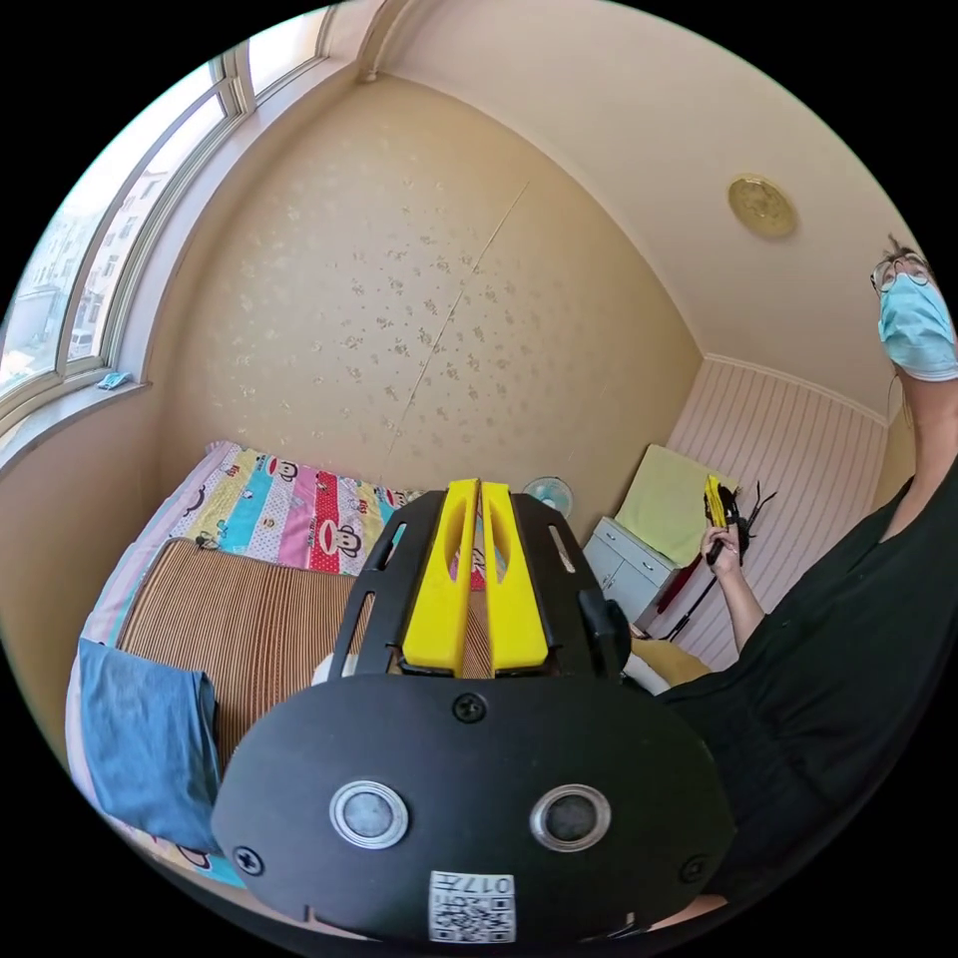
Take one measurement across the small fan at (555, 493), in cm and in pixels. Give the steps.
Physical size ≈ 35.8 cm
Endpoints: (533, 480), (572, 504)
Size in pixels = √((572 - 533)² + (504 - 480)²) = 46 px
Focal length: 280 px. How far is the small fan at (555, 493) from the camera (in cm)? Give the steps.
Depth = focal length × physical size / size in pixels = 280 × 35.8 / 46 = 217.9 cm
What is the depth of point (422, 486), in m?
1.99
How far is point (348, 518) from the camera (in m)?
1.37
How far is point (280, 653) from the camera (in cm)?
58.6
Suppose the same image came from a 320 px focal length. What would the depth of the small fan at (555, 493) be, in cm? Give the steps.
Depth = focal length × physical size / size in pixels = 320 × 35.8 / 46 = 249.0 cm
